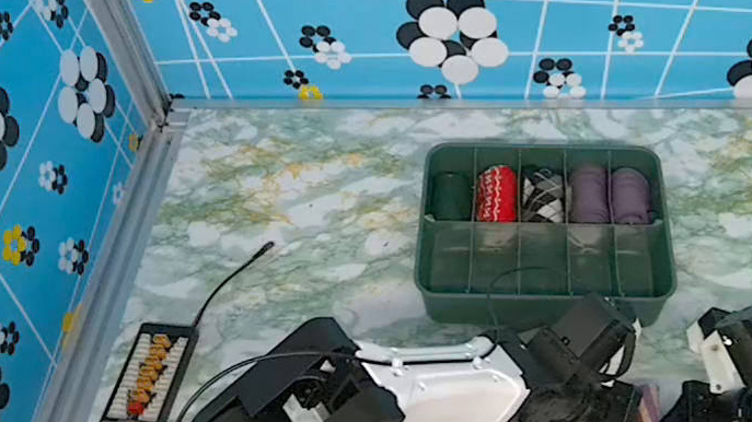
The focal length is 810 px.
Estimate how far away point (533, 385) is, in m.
0.659
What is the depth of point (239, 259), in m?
1.051
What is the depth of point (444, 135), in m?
1.190
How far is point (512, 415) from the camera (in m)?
0.662
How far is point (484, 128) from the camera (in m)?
1.207
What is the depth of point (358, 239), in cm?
107.4
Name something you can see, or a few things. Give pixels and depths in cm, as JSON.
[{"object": "green plastic organizer tray", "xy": [591, 273], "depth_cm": 104.4}, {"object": "black white argyle rolled sock", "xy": [541, 188], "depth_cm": 104.0}, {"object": "dark purple rolled sock", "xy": [631, 189], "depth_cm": 104.2}, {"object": "red rolled sock", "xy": [498, 186], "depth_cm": 105.4}, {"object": "dark green rolled sock", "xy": [451, 190], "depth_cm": 105.7}]
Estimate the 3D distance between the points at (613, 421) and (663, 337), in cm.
20.6
